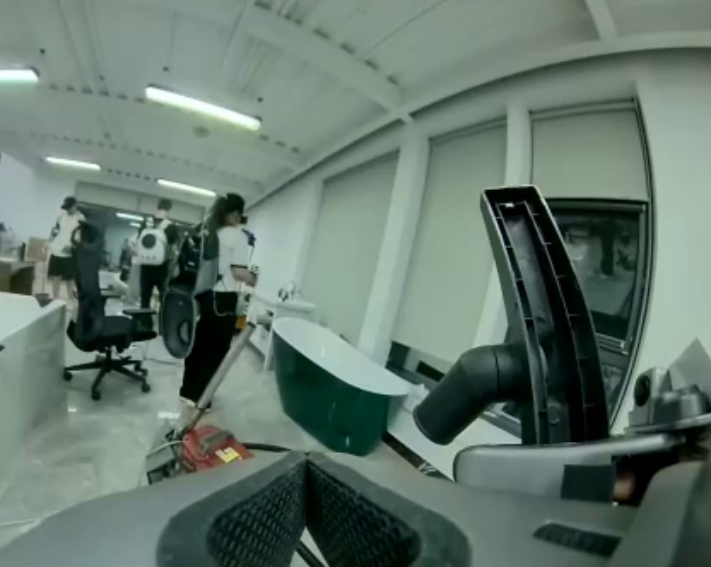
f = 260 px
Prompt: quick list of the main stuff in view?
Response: There's a freestanding bathtub, an office chair, a few people standing, window blinds, ceiling lights, a red device on the floor and black and grey gripper parts up close.

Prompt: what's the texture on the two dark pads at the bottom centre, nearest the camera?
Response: raised, bumpy grid texture

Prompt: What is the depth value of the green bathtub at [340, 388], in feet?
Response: The range from the camera to the green bathtub at [340, 388] is 4.8 ft.

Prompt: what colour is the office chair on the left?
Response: The office chair is black.

